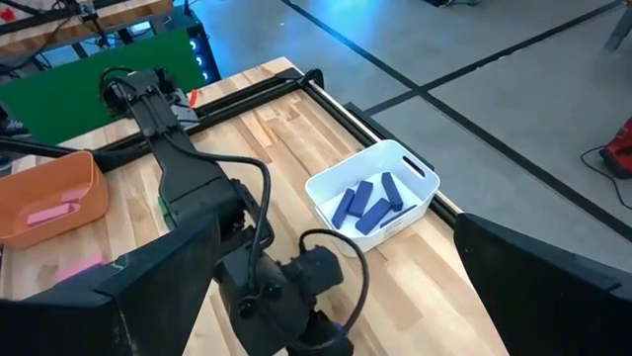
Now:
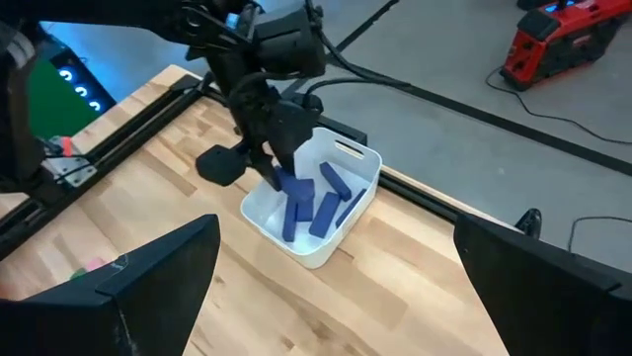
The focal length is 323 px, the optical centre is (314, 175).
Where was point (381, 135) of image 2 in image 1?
[449, 177]
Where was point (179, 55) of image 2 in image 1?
[285, 52]
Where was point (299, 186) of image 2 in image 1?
[359, 185]
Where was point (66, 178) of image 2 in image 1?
[179, 121]
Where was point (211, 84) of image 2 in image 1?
[310, 81]
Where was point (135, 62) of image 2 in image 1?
[247, 49]
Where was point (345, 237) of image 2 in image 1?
[385, 241]
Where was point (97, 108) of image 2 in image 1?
[205, 77]
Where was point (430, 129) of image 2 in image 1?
[502, 186]
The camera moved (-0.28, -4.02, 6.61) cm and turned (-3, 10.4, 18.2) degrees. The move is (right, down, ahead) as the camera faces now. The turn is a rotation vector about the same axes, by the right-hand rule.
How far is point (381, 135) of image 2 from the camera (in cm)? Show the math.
Match in image 1: (449, 177)
Lens distortion: small
Corrected for the turn = (449, 177) rotated by (3, -10.4, -18.2) degrees = (377, 129)
Shift in y = 129 − 135 = -6 px, too small to triangulate
Depth by eye ≈ 170.9 cm
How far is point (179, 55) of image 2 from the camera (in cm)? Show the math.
Match in image 1: (285, 52)
Lens distortion: small
Corrected for the turn = (285, 52) rotated by (3, -10.4, -18.2) degrees = (181, 52)
Shift in y = 52 − 55 = -3 px, too small to triangulate
Depth by eye ≈ 246.4 cm
